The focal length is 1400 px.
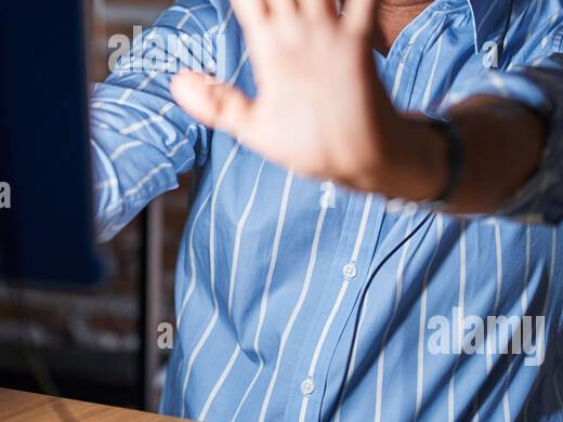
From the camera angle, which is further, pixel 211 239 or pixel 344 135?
pixel 211 239

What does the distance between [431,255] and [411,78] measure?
0.22 m

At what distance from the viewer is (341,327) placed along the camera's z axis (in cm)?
142

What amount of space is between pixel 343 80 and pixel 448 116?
0.19 m

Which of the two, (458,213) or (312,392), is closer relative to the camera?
(458,213)

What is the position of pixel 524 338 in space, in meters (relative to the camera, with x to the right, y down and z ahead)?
(0.24, 0.12, 1.40)

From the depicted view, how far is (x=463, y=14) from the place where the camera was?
4.99 feet

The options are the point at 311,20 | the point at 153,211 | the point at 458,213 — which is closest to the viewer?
the point at 311,20

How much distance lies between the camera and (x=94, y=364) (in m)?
3.04

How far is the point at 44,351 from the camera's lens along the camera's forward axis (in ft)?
10.4

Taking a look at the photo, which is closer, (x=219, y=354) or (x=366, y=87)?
(x=366, y=87)

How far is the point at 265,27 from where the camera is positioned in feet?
2.83

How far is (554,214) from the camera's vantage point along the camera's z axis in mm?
1077

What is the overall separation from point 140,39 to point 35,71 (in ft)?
2.44

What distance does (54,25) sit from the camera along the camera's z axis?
83 centimetres

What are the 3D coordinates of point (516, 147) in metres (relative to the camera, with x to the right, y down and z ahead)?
(0.17, -0.05, 1.05)

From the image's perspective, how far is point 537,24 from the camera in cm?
154

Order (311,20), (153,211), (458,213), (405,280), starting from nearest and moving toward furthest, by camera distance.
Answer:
1. (311,20)
2. (458,213)
3. (405,280)
4. (153,211)

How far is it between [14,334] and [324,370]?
6.63ft

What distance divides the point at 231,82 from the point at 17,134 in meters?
0.72

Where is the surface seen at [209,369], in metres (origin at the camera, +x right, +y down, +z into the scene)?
(-0.08, 0.17, 1.49)

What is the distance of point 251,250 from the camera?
1.48 meters

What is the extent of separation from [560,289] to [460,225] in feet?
0.39
